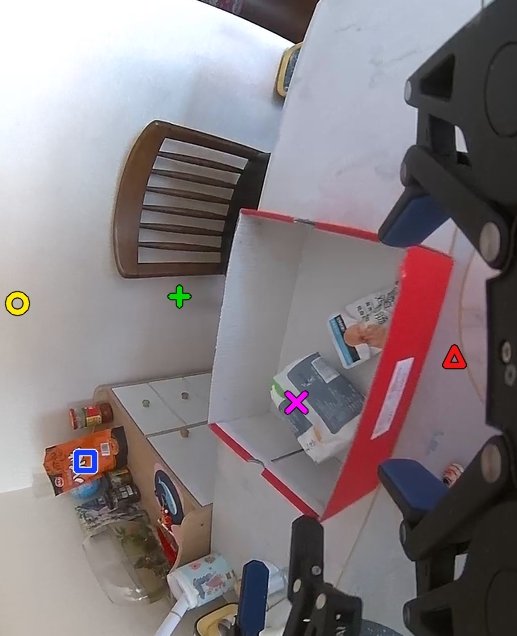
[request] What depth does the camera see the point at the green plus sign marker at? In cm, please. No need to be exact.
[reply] 125
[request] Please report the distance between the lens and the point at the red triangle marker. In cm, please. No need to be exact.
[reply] 33
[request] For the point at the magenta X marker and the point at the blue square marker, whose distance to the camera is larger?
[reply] point at the blue square marker
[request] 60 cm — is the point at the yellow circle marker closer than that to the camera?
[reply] No
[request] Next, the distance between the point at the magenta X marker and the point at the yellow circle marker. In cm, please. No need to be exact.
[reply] 89
